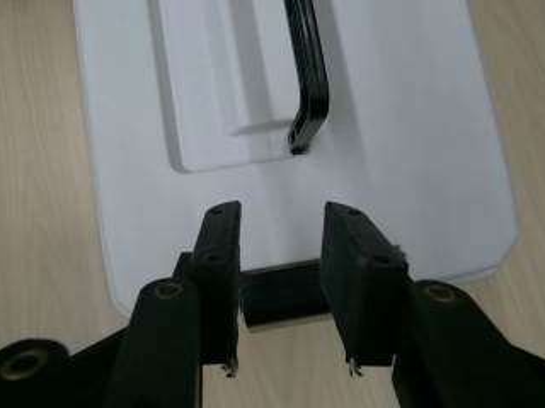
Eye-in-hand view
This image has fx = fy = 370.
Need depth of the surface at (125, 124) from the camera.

0.153 metres

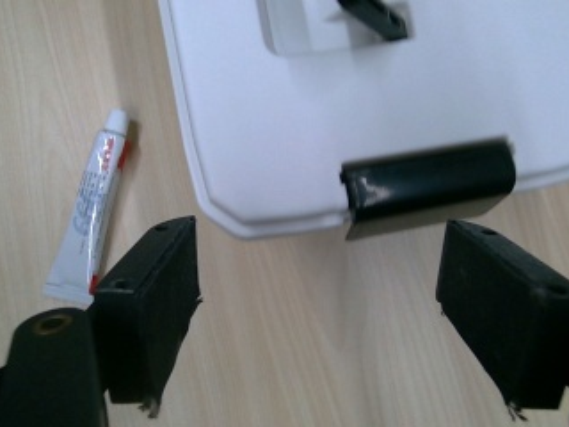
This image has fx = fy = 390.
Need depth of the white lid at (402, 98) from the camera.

0.148 metres

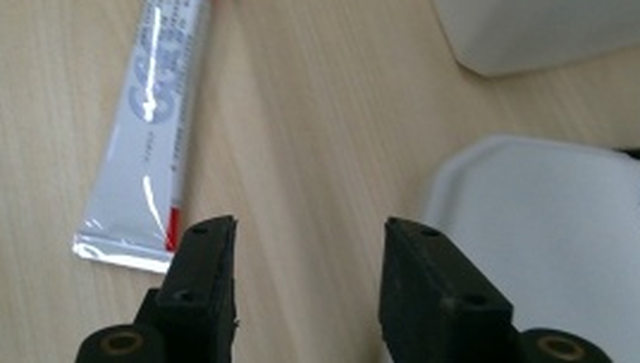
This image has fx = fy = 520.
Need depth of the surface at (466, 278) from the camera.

0.080 metres

